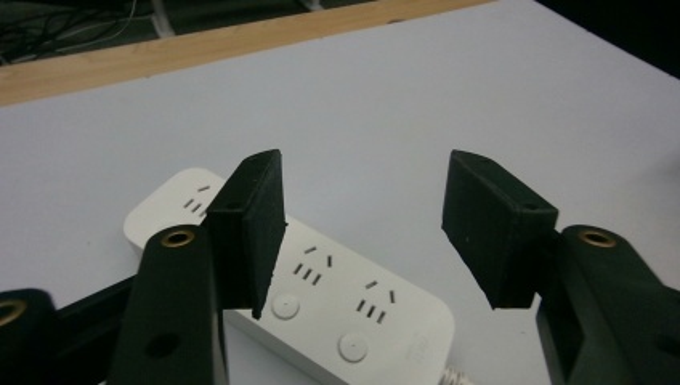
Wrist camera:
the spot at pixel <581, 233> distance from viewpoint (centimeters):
7.4
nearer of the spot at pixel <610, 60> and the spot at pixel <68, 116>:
spot at pixel <68, 116>
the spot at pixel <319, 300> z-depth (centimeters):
19.4
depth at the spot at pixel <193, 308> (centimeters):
5.8
